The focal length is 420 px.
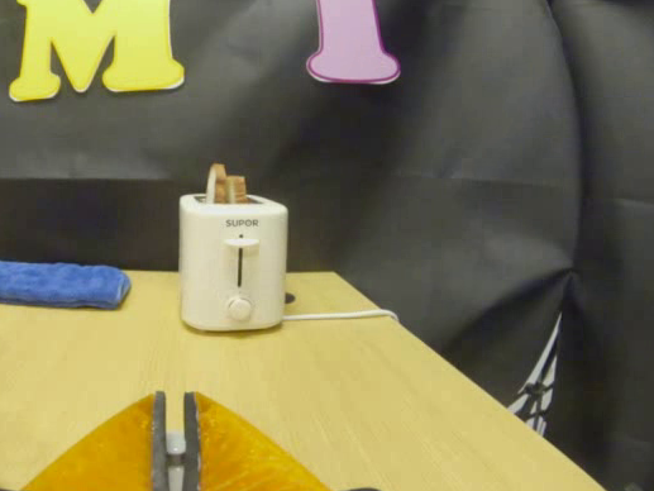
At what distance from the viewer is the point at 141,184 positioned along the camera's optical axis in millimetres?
612

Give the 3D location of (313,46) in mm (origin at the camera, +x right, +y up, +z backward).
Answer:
(1, 368, -597)

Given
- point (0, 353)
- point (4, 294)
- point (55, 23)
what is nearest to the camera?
point (0, 353)

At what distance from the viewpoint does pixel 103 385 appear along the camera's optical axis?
29.7cm

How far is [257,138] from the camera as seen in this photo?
632mm

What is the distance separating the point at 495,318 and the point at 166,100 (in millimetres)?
744

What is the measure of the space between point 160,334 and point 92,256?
1.012 ft

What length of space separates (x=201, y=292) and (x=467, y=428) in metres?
0.33

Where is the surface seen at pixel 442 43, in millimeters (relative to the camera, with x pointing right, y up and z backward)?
(241, 389, -623)

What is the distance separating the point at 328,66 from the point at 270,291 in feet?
1.37

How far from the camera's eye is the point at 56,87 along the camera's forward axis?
55.1cm

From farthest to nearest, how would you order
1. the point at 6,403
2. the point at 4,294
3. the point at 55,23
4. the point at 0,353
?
the point at 55,23
the point at 4,294
the point at 0,353
the point at 6,403

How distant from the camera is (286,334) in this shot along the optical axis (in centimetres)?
47.2

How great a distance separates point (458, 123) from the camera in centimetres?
65.9

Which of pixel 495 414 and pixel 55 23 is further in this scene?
pixel 55 23

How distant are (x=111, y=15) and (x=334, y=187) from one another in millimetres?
541

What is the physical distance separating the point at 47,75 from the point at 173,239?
0.43 metres

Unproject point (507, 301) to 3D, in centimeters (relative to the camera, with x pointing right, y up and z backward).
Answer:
(35.6, -12.1, -70.5)

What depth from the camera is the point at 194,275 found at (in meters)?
0.44

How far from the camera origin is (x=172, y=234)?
644mm

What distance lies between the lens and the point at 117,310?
47.8 cm
